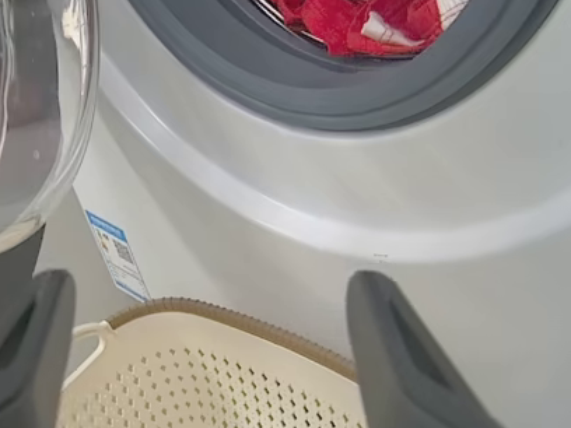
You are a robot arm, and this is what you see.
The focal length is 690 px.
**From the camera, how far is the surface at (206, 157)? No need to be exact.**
0.48 meters.

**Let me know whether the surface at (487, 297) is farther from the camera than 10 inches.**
yes

